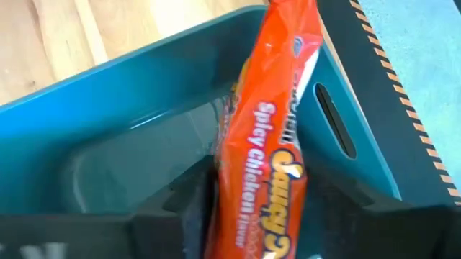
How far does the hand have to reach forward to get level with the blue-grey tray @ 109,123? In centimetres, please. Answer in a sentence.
For the fingertips to be even with the blue-grey tray @ 109,123, the arm must advance 6 cm.
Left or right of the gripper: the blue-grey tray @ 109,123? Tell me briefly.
The blue-grey tray @ 109,123 is positioned to the gripper's left.
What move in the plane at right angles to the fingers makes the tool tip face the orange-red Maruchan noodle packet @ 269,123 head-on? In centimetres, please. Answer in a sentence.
The end effector points straight at the orange-red Maruchan noodle packet @ 269,123 after shifting 0 cm to the right and 3 cm up.
